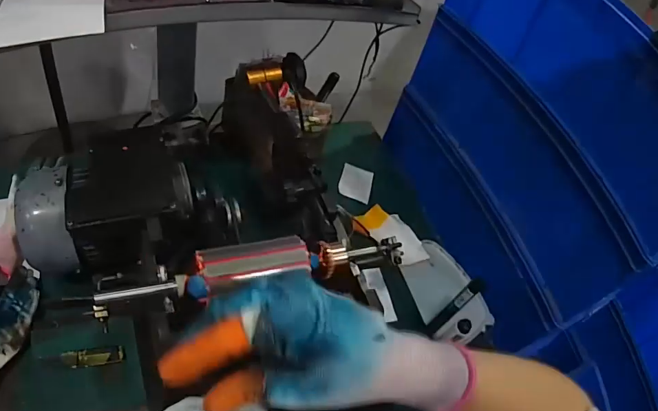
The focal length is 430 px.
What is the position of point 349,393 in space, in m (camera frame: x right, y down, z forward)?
(0.014, 0.095, 0.203)

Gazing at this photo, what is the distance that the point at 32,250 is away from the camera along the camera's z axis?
34.6cm

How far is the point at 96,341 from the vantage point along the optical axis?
14.91 inches

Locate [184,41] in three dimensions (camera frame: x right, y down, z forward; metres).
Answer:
(-0.199, -0.245, 0.566)

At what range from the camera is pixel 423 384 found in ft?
0.740

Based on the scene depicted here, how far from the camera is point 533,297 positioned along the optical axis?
531mm

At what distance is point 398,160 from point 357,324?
536mm

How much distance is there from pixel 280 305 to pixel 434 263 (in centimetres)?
44.4

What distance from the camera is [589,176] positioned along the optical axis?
0.439 m

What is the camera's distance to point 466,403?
23.1 centimetres

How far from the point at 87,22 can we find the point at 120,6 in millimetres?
37

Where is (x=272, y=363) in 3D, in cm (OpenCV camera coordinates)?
(-2.6, 7.8, 19.8)

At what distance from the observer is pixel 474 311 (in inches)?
21.91

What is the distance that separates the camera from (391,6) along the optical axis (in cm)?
45.9

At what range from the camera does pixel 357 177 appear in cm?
67.9

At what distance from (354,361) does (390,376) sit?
0.031m
